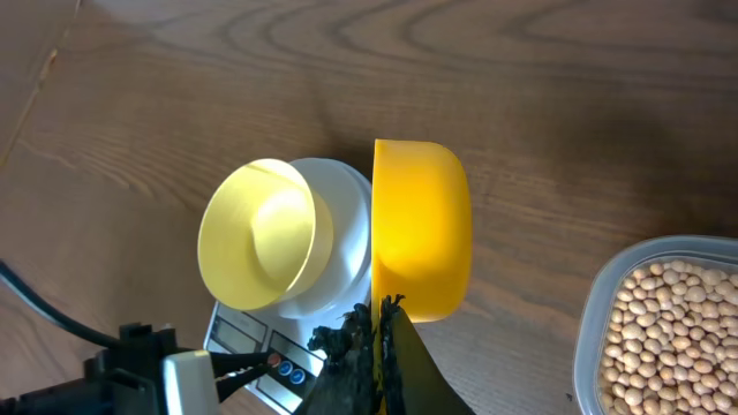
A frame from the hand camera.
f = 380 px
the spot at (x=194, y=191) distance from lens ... 0.460 m.
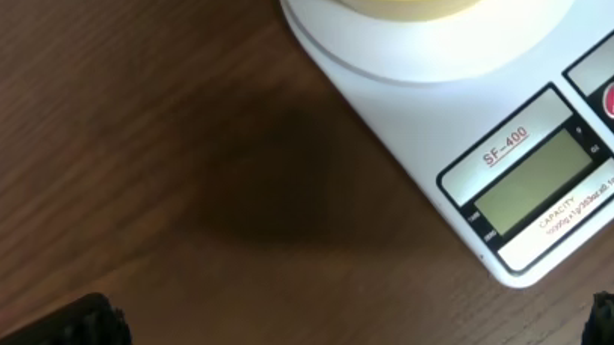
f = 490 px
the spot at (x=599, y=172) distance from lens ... 0.197 m.
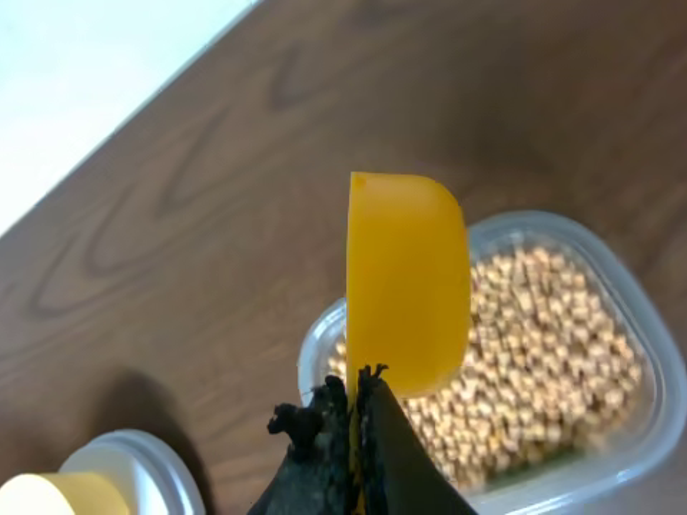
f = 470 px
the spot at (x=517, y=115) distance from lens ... 0.277 m.
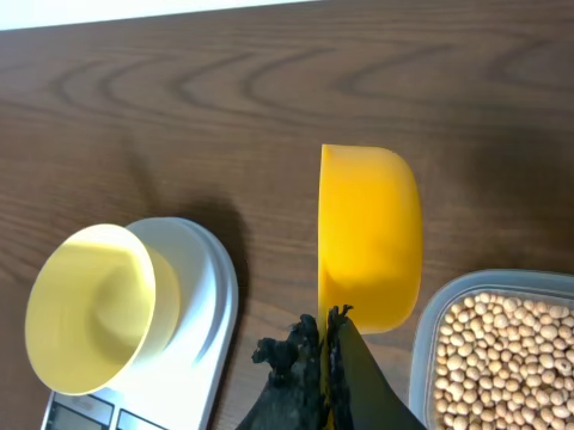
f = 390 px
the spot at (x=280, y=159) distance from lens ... 0.364 m.
